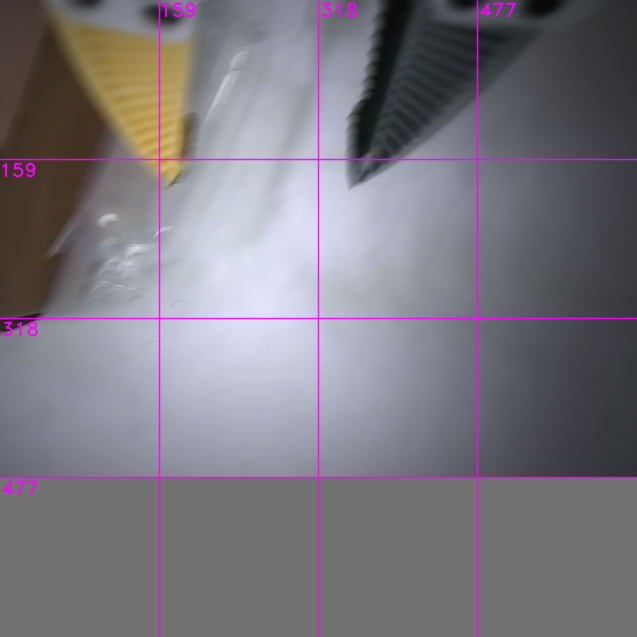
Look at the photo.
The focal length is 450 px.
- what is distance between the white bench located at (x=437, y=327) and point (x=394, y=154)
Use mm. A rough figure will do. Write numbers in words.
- eighty-six millimetres
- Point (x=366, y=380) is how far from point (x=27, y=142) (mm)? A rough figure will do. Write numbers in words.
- one hundred thirty-nine millimetres
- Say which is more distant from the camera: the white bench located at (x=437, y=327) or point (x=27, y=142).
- the white bench located at (x=437, y=327)
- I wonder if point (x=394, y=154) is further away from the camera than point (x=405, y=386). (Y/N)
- N
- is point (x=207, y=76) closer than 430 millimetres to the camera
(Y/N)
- Y
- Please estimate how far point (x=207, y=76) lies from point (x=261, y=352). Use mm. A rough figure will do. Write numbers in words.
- one hundred eleven millimetres
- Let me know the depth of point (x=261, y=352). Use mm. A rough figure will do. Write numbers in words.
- one hundred seventy-five millimetres
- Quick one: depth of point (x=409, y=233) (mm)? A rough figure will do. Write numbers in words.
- one hundred seventy-two millimetres
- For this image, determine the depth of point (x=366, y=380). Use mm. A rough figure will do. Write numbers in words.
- one hundred seventy-two millimetres
